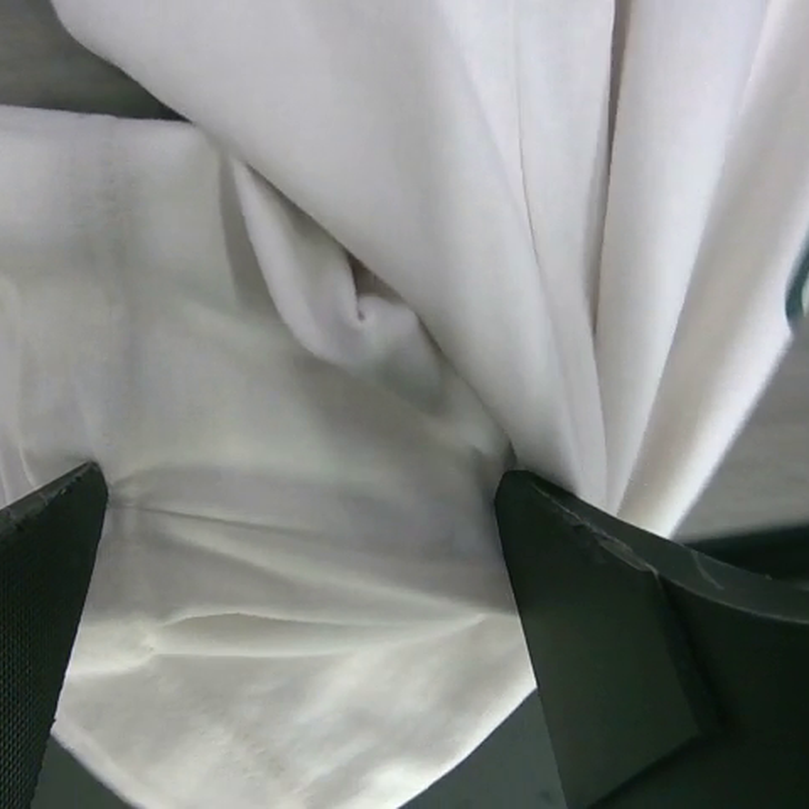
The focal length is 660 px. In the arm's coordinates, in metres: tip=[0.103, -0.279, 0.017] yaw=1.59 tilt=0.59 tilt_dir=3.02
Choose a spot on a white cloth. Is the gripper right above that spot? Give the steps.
White cloth: pixel (577, 189)
Going straight down, the gripper lands at: (307, 489)
Offset right in the picture: about 0.055 m
Offset up in the picture: about 0.065 m
Picture right, in the arm's axes = (cos(yaw), sin(yaw)) = (cos(1.59), sin(1.59)) = (-0.019, 1.000)
Picture up, in the arm's axes = (-sin(yaw), cos(yaw)) = (-1.000, -0.019)
Move = offset right * picture right + offset up * picture up = 0.055 * (-0.019, 1.000) + 0.065 * (-1.000, -0.019) = (-0.066, 0.054) m
New position = tip + move = (0.103, -0.279) + (-0.066, 0.054) = (0.037, -0.225) m
Distance to move = sqrt((-0.066)^2 + 0.054^2) = 0.085 m
Lined up (within 0.02 m)? 0.085 >= 0.02, so no
